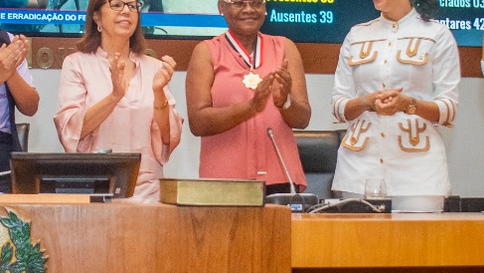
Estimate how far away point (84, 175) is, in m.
1.644
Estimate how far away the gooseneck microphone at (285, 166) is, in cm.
213.5
